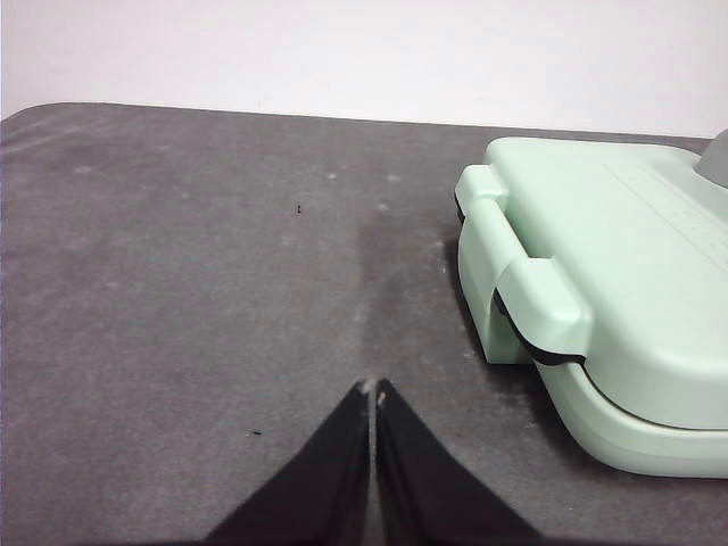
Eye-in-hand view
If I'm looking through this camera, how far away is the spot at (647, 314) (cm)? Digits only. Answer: 21.0
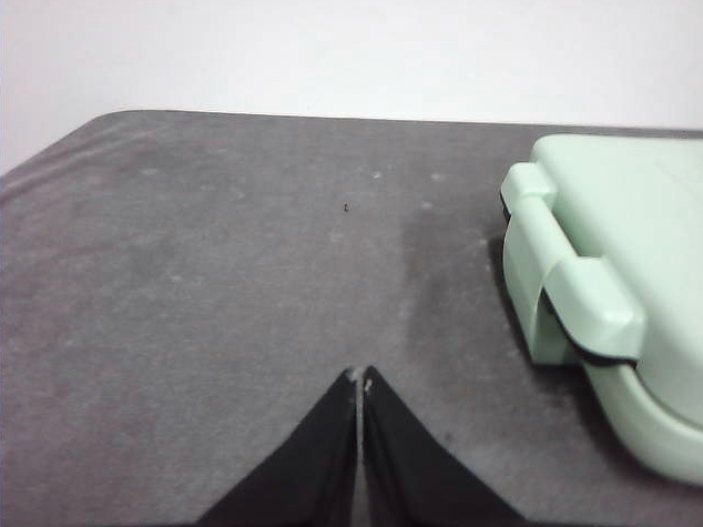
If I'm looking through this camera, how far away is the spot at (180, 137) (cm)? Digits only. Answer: 61.9
